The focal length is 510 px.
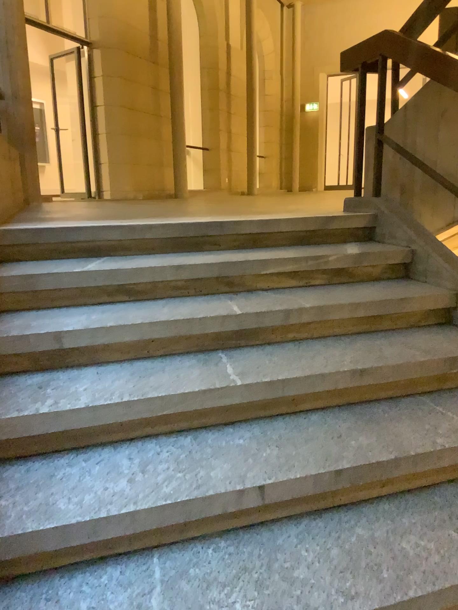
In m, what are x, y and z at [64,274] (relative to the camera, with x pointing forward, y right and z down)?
(2.06, -0.66, -0.10)

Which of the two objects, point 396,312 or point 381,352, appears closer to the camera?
point 381,352

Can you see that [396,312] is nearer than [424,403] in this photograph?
No

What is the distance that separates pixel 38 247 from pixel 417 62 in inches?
77.2

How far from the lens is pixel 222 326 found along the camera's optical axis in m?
1.96

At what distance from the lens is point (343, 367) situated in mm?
1794

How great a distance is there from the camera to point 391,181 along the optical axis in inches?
116

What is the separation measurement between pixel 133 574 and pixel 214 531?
0.24m

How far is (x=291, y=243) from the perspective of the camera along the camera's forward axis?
266 centimetres

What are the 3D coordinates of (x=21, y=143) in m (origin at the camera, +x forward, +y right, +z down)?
(4.21, -1.71, -1.29)

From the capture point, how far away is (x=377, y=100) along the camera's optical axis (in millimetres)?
3029

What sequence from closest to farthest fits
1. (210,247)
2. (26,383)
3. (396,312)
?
(26,383)
(396,312)
(210,247)

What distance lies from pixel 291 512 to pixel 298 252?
129cm

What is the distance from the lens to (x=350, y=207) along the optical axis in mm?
2893

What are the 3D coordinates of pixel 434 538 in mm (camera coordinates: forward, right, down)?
(1370, 556, 648)

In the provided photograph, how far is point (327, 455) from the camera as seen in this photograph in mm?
1494

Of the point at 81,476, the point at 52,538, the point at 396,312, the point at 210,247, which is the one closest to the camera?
the point at 52,538

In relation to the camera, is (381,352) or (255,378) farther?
(381,352)

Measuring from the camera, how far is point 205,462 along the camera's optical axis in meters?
1.46

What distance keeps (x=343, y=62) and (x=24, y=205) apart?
7.78ft

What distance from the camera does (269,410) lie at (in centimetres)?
174

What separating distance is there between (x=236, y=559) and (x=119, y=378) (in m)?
0.69

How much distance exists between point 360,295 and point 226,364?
0.72 m
